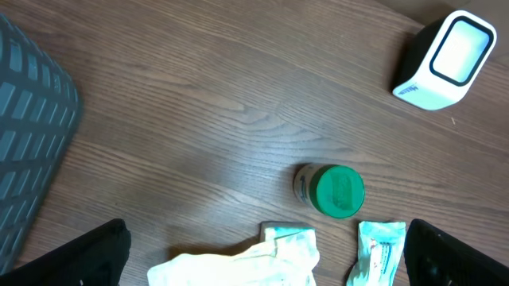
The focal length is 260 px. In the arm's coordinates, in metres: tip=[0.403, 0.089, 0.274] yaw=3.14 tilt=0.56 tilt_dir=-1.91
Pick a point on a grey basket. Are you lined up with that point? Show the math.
Grey basket: at (41, 104)
Spot straight below the gripper: (214, 180)
Offset right in the picture: about -0.160 m
Offset up in the picture: about 0.076 m
Picture right, in the arm's axes = (cos(yaw), sin(yaw)) = (cos(3.14), sin(3.14)) = (-1.000, 0.002)
Picture up, in the arm's axes = (-sin(yaw), cos(yaw)) = (-0.002, -1.000)
Move = offset right * picture right + offset up * picture up = -0.160 * (-1.000, 0.002) + 0.076 * (-0.002, -1.000) = (0.160, -0.076) m
New position = tip + move = (0.403, 0.089) + (0.160, -0.076) = (0.563, 0.013) m
Length of the move = sqrt(0.160^2 + (-0.076)^2) = 0.177 m
Lined up (within 0.02 m)? 0.177 >= 0.02, so no
